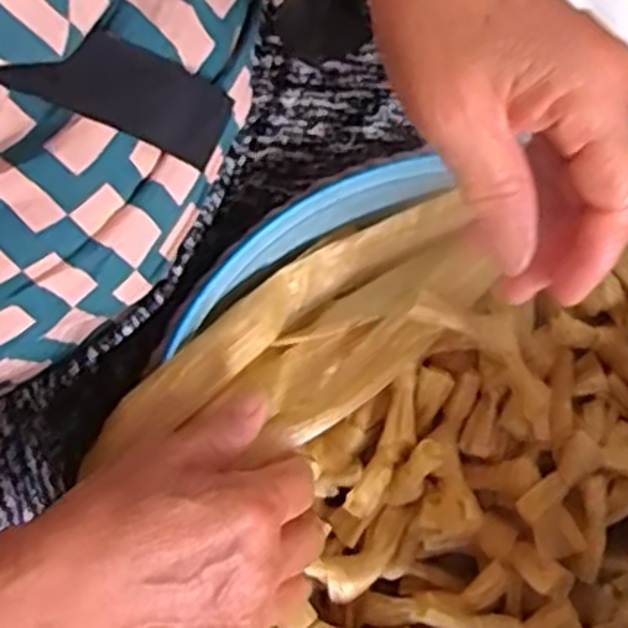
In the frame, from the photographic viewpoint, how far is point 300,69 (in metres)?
0.41

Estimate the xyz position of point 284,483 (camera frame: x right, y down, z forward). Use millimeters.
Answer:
(-11, 67, 343)

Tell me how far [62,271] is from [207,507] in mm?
100

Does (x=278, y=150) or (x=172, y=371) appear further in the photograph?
(x=278, y=150)

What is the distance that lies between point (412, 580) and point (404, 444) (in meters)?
0.07

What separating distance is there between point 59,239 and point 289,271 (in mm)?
142

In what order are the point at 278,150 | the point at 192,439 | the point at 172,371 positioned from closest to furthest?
the point at 192,439 → the point at 172,371 → the point at 278,150

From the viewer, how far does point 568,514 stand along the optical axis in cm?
40.6

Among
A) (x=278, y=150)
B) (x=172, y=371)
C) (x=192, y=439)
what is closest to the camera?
(x=192, y=439)

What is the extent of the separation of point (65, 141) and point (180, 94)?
0.157 ft

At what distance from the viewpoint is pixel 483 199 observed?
28.2 cm

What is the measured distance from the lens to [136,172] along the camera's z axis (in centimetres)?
32.1

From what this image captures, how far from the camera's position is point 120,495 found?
1.034 ft

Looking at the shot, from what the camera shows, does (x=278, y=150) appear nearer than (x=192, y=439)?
No

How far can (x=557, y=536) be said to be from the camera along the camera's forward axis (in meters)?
0.40

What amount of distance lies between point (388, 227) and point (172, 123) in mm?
151

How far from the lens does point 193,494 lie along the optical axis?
0.32m

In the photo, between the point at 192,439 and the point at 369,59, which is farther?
the point at 369,59

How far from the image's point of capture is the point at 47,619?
0.964ft

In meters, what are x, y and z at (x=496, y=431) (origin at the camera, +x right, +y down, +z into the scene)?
(0.088, 0.056, 0.414)

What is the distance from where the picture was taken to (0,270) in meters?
0.31

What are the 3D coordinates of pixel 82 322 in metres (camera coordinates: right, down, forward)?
(-0.096, 0.003, 0.366)

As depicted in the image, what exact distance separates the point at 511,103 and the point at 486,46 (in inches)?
0.76
